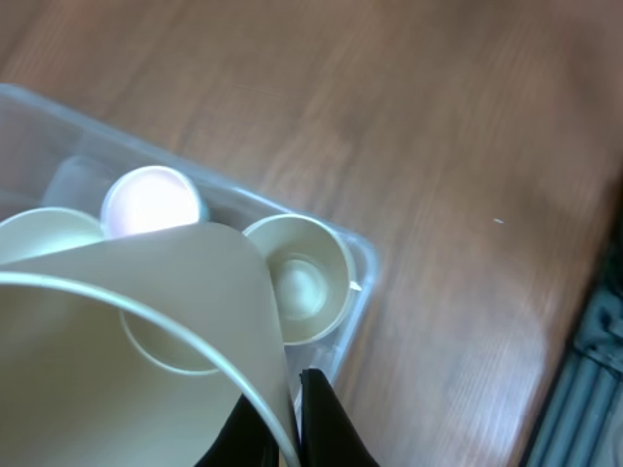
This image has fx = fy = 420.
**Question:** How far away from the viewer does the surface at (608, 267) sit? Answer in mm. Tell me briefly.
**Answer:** Maybe 460 millimetres.

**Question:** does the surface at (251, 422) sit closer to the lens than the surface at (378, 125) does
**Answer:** yes

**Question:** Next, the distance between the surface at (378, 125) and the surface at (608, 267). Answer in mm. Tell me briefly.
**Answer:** Best guess: 293 millimetres.

